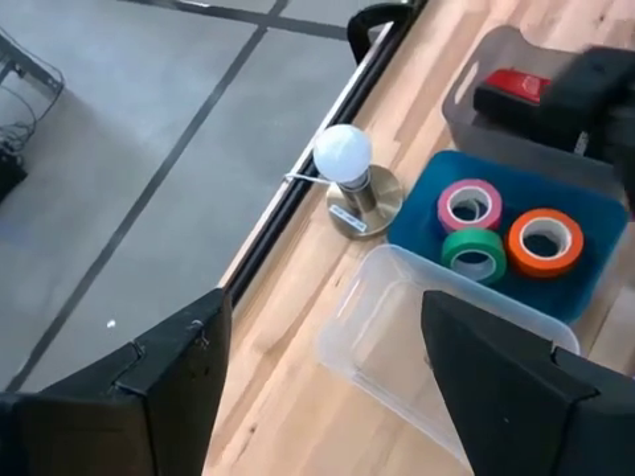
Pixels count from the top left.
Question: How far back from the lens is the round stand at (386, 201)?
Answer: 0.529m.

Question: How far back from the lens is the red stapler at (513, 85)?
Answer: 0.497m.

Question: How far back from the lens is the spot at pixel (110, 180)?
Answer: 2.195m.

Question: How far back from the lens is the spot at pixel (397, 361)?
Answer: 0.468m.

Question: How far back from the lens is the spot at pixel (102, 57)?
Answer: 2.710m.

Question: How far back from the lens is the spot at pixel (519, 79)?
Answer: 0.500m.

